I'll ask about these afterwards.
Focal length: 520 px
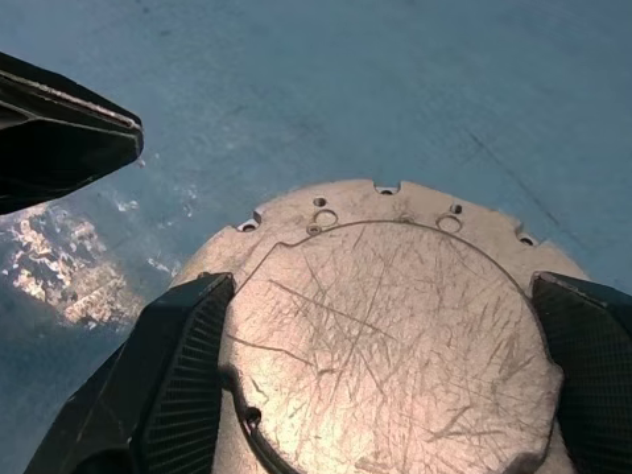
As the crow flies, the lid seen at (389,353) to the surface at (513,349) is 22mm.
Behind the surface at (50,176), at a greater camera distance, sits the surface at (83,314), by 37mm.
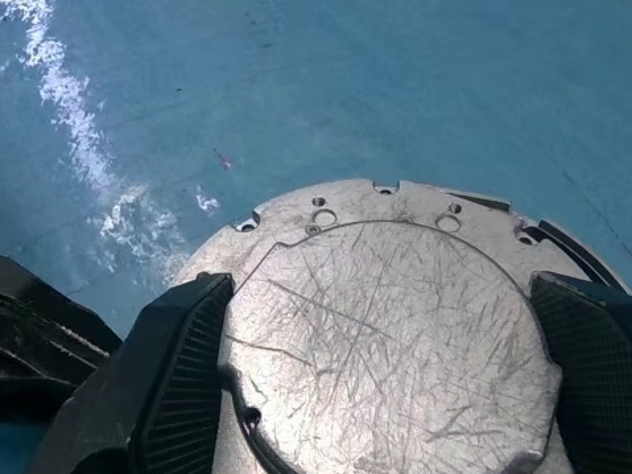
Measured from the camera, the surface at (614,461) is 73mm away.
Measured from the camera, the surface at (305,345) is 91mm away.
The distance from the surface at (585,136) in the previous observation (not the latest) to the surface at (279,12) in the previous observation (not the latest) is 131mm.
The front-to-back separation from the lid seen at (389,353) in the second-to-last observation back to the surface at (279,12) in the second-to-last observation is 126mm.
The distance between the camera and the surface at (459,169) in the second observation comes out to 175mm.
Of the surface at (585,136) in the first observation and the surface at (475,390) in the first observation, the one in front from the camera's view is the surface at (475,390) in the first observation.
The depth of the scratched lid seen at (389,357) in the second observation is 89mm.
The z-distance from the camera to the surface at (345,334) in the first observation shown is 93mm.
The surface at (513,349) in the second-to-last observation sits 90mm from the camera.
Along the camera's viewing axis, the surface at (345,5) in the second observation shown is 234mm out.
